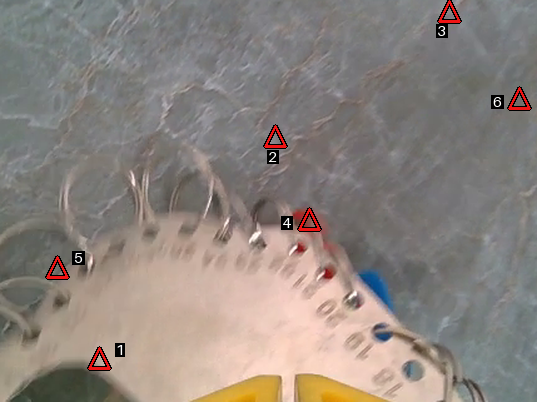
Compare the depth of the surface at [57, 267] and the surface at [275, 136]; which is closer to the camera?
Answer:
The surface at [57, 267]
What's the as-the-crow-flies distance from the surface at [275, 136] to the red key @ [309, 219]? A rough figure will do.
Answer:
1 inch
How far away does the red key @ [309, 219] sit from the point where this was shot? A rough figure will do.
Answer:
6 inches
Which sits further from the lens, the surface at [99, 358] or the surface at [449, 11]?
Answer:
The surface at [449, 11]
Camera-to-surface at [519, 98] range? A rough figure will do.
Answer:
9 inches
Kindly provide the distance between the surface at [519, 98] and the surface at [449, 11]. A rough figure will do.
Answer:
2 inches
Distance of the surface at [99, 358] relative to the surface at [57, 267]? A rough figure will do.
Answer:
1 inch
